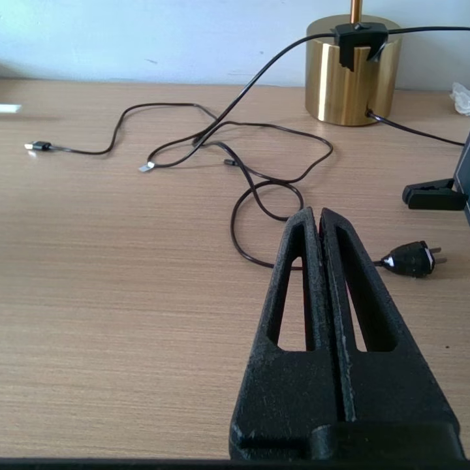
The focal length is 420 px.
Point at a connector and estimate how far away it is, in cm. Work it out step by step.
Location: (412, 262)
Edges: (403, 245), (418, 277)
Apparent size = sqrt((418 - 403)^2 + (277 - 245)^2) = 35 px
Physical size ≈ 3.1 cm
Distance from the camera = focal length * physical size / apparent size = 420 * 3.1 / 35 = 37.2 cm
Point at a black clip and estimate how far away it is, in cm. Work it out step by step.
Location: (432, 194)
Edges: (403, 194), (467, 194)
Apparent size = 467 - 403 = 64 px
Physical size ≈ 6.6 cm
Distance from the camera = focal length * physical size / apparent size = 420 * 6.6 / 64 = 43.3 cm
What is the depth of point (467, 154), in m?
0.444
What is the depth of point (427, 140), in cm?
54.2
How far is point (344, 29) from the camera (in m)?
0.491
